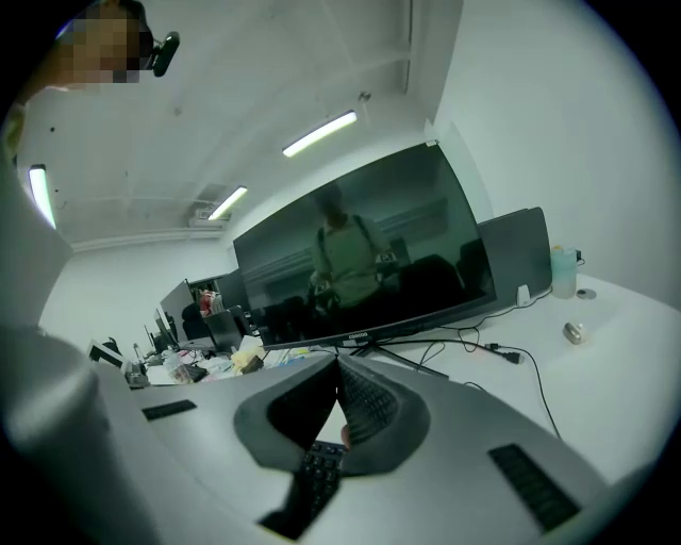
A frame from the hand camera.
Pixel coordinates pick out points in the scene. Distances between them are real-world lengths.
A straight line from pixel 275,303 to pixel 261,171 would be 375 cm long.
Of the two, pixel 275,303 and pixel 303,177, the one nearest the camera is pixel 275,303.
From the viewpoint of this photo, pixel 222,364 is 61 cm away.
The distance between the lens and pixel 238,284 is 92 cm.
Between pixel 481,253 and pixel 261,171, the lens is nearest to pixel 481,253.
